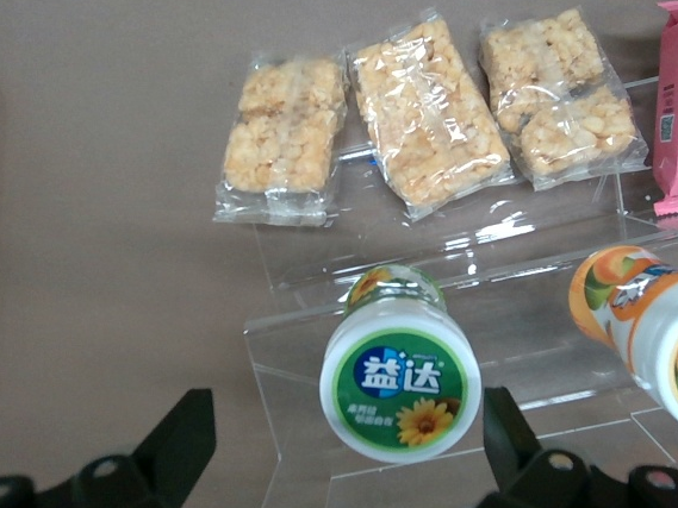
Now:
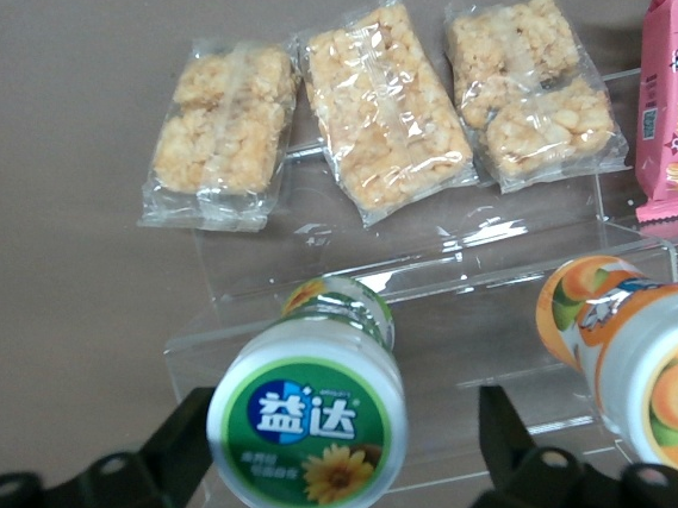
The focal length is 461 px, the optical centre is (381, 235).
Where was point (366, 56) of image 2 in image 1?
[411, 67]
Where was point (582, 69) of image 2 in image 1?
[606, 79]
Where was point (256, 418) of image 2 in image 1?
[361, 377]
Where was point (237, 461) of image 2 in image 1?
[344, 412]
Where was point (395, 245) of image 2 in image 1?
[433, 237]
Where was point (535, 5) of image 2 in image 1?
[563, 20]
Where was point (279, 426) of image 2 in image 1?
[379, 383]
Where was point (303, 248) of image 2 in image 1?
[351, 240]
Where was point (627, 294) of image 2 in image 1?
[653, 278]
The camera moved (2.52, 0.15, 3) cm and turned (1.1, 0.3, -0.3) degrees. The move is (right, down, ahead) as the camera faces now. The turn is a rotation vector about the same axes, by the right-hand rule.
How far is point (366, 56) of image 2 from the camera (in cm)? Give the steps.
Match in image 1: (411, 67)
Lens distortion: small
Corrected for the turn = (411, 67) rotated by (-1.1, -0.3, 0.3) degrees = (409, 77)
Parallax in x = 409 - 366 = 43 px
Pixels from centre = 409 - 381 = 28 px
Depth = (focal length * move right - pixels from centre * move ahead) / parallax = (461 * 2.52 - 28 * 3) / 43 = (1161.72 - 84) / 43 = 1077.72 / 43 = 25.1 cm
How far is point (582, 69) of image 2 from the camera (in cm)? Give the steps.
Match in image 1: (606, 79)
Lens distortion: small
Corrected for the turn = (606, 79) rotated by (-1.1, -0.3, 0.3) degrees = (602, 90)
Parallax in y = 90 - 69 = 21 px
Pixels from centre = 90 - 235 = -145 px
Depth = (focal length * move down - pixels from centre * move ahead) / parallax = (461 * 0.15 - (-145) * 3) / 21 = (69.15 - (-435)) / 21 = 504.15 / 21 = 24.0 cm
